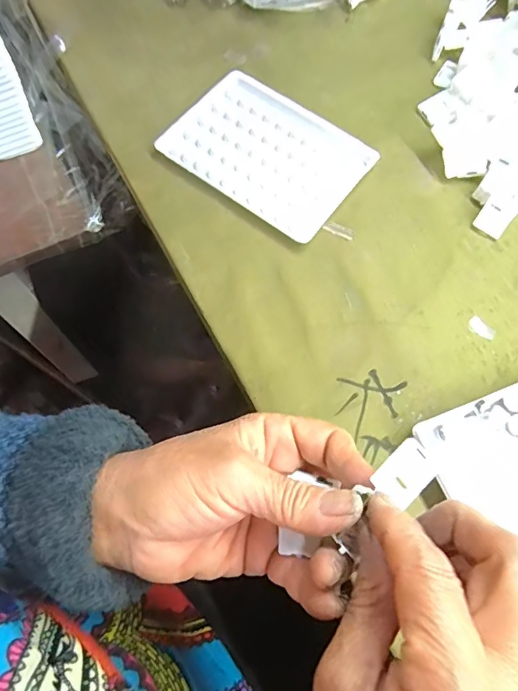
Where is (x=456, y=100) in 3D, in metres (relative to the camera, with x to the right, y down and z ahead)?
(0.146, -0.181, 0.360)

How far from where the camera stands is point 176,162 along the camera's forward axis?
340mm

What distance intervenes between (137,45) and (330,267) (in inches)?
9.29

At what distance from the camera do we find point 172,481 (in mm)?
204

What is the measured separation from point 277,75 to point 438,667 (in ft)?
1.27

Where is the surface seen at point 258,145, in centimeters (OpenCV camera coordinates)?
(0.0, -14.2, 34.6)

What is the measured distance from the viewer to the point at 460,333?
30.4 cm

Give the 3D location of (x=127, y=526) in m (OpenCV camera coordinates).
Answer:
(-0.057, 0.079, 0.212)

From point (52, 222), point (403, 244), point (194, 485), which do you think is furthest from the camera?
point (52, 222)

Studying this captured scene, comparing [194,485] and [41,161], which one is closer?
[194,485]

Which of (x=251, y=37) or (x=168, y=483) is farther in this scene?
(x=251, y=37)

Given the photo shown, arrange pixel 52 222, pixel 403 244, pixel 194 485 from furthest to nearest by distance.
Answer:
pixel 52 222 → pixel 403 244 → pixel 194 485

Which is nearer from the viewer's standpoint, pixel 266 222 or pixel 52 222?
pixel 266 222

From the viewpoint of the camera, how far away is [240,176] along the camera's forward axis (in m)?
0.33

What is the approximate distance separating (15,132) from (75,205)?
0.07m

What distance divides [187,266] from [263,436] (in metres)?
0.13

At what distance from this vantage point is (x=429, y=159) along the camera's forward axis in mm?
349

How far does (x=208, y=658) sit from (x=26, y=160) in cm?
39.1

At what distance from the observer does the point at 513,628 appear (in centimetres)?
14.9

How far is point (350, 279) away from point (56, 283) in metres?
0.74

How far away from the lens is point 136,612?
31.4 cm

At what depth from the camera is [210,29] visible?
1.266 ft

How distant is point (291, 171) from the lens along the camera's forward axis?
1.114 ft
